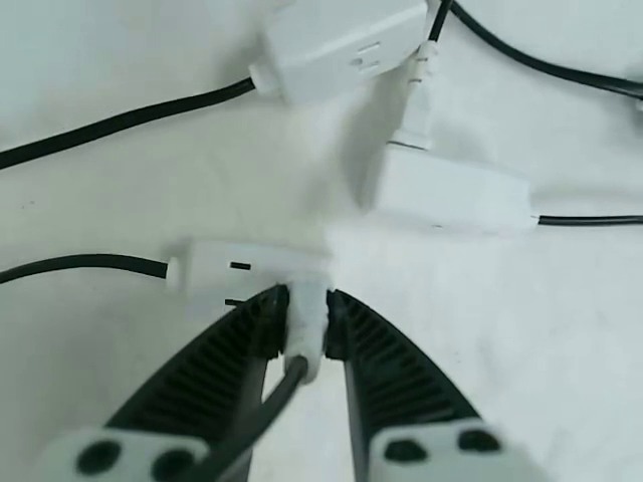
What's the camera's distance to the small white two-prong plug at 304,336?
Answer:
approximately 11.5 cm
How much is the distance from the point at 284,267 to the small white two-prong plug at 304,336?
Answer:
approximately 5.3 cm
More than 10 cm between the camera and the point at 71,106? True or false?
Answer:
true
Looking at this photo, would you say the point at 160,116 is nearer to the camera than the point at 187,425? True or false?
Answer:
false
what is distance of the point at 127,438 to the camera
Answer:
approximately 7.6 cm
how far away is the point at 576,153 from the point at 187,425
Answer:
approximately 15.1 cm
